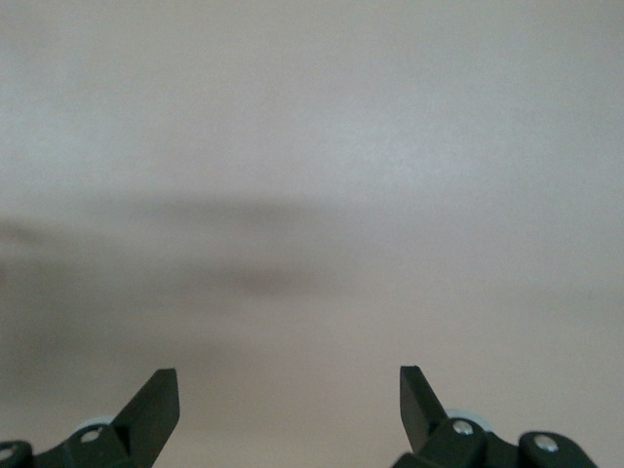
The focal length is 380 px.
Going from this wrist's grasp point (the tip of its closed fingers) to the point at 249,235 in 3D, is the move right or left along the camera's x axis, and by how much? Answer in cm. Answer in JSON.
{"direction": "left", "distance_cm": 7.2}

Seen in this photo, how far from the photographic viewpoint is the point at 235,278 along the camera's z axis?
0.487m

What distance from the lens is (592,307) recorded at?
47.6cm

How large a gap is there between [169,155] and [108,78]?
11.4 centimetres

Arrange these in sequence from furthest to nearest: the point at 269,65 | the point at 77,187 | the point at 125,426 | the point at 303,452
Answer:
1. the point at 303,452
2. the point at 77,187
3. the point at 269,65
4. the point at 125,426

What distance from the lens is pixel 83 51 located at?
0.446 metres

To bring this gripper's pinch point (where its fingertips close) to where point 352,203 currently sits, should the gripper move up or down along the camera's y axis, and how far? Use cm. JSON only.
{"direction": "up", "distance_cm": 9.9}

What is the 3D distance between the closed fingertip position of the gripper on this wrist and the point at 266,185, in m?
0.329

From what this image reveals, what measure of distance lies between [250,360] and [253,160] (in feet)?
0.864

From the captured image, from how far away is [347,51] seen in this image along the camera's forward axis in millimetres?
436

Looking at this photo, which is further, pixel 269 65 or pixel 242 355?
pixel 242 355

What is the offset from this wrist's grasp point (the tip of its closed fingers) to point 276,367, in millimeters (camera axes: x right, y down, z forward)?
(-40, 117, 342)

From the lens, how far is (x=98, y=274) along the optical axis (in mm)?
493

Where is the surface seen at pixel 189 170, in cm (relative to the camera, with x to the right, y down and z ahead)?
(-15.4, -8.1, 46.6)

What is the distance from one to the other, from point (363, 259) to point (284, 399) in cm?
22.2

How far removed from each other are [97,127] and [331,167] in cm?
29.2

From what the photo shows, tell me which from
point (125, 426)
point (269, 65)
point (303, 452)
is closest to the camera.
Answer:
point (125, 426)

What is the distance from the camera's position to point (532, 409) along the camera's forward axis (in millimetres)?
503

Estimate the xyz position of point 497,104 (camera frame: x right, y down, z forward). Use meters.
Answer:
(0.215, -0.153, 0.439)

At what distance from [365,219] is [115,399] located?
42.5cm

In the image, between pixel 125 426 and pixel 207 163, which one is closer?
pixel 125 426

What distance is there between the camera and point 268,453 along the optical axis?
52.8 centimetres

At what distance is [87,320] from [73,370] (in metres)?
0.078

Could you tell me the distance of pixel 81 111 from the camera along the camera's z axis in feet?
1.502

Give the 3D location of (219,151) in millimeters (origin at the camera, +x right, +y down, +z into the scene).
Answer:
(-116, -102, 460)

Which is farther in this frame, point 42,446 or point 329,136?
point 42,446

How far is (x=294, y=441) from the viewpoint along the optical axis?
0.524 m
